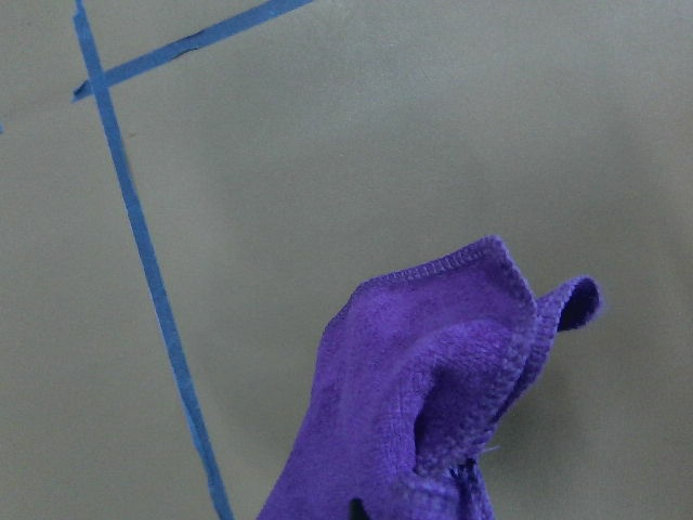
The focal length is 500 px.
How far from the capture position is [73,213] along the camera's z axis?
1.003 ft

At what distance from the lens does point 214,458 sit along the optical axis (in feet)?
0.955

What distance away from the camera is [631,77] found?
25.5cm

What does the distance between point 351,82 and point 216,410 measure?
202 mm

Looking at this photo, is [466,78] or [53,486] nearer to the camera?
[466,78]

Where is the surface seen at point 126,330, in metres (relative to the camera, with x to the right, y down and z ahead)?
(-0.133, 0.044, 0.300)

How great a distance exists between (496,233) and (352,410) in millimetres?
140

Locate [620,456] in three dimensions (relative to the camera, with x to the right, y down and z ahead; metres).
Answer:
(0.140, 0.102, 0.256)

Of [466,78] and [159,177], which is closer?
[466,78]

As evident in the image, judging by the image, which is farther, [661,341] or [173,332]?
[173,332]

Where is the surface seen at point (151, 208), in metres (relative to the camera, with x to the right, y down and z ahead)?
(-0.117, -0.030, 0.298)

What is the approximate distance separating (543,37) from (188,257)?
0.229 m

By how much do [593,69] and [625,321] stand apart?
13.0 centimetres

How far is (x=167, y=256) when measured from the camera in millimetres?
296

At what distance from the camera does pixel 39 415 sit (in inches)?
12.19

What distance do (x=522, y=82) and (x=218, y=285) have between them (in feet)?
0.659

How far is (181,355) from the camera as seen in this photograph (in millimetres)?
294

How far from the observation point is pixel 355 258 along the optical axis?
0.277 metres

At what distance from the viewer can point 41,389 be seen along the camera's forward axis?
1.015ft

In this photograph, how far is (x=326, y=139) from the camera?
0.920 feet

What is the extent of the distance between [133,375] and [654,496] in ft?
0.959
